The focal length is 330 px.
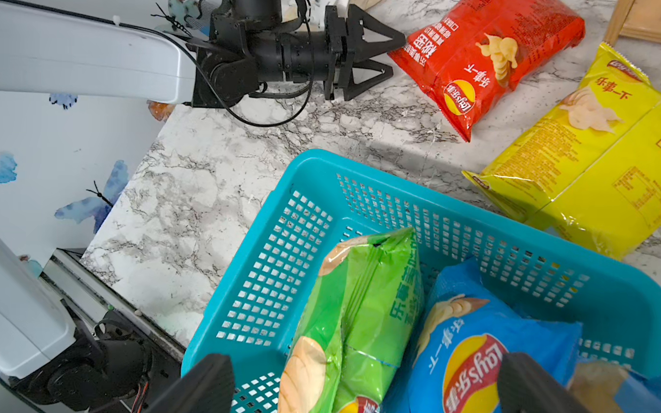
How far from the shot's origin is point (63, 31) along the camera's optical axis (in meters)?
0.238

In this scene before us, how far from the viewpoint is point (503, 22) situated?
1.202ft

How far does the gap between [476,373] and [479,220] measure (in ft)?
0.491

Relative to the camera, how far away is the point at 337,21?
1.233 feet

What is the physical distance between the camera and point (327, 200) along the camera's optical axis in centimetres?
41.5

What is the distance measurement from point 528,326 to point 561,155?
0.219 m

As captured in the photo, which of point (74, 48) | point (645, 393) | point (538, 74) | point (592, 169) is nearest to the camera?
point (645, 393)

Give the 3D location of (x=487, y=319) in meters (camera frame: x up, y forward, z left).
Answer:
(-0.055, 0.171, -0.084)

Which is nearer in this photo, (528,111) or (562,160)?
(562,160)

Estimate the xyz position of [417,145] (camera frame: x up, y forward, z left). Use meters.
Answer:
(0.079, 0.440, -0.121)

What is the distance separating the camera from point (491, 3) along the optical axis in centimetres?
37.8

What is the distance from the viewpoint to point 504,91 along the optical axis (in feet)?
1.241

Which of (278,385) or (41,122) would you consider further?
(41,122)

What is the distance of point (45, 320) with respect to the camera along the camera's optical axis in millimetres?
318

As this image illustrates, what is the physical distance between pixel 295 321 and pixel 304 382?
0.225 meters

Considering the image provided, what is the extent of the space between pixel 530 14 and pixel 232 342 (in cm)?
49.1

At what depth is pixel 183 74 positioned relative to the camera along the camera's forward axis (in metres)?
0.301

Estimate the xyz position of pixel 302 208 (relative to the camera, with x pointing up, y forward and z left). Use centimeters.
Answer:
(-0.2, 39.4, 3.1)

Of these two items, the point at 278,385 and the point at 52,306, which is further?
the point at 278,385

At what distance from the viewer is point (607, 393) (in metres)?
0.154

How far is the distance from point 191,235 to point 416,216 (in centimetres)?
37.0

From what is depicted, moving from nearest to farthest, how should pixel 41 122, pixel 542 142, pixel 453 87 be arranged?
pixel 542 142, pixel 453 87, pixel 41 122

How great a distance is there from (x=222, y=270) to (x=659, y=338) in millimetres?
474
